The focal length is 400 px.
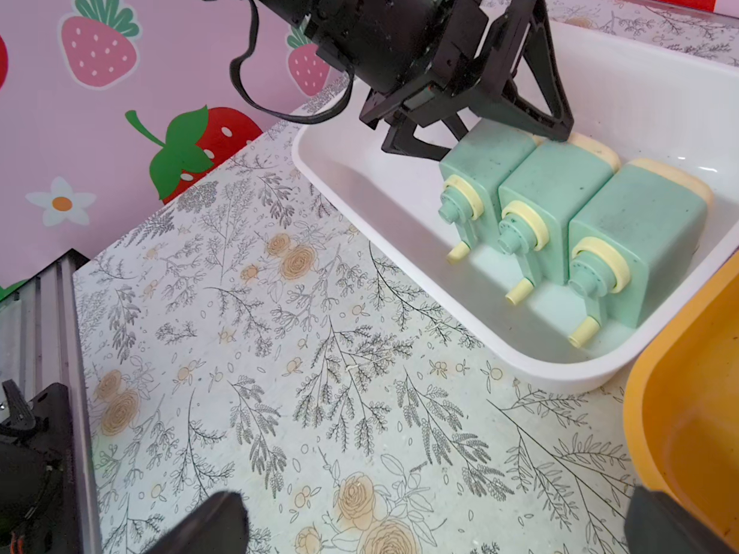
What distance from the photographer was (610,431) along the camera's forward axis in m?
0.22

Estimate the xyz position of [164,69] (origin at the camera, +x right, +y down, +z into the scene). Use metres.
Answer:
(-0.240, -0.233, 0.543)

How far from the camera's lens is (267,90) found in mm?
607

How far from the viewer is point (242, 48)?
565 millimetres

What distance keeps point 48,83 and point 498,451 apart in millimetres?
579

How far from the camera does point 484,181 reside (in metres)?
0.27

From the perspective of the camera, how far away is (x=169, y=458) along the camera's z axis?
0.35 m

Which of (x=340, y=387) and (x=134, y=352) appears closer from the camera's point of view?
(x=340, y=387)

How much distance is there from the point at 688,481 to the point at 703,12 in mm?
474

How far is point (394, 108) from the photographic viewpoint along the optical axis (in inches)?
10.17

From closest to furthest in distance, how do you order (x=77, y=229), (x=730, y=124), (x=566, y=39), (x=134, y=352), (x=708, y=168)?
(x=730, y=124) < (x=708, y=168) < (x=566, y=39) < (x=134, y=352) < (x=77, y=229)

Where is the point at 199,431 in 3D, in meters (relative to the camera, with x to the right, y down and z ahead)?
(-0.135, 0.119, 0.356)

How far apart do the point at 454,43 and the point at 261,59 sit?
43.9 cm

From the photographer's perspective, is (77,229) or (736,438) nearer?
(736,438)

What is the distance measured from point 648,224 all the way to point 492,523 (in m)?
0.18

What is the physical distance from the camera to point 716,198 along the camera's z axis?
26.7 cm

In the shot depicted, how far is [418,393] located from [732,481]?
7.46 inches

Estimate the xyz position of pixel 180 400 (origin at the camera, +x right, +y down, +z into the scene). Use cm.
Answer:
(-16.1, 10.2, 38.4)

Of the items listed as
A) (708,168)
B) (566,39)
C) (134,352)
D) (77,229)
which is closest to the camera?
(708,168)

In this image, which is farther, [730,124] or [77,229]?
[77,229]

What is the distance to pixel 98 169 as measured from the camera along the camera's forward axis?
570 millimetres

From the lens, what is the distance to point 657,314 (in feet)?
0.59

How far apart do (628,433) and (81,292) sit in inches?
23.32
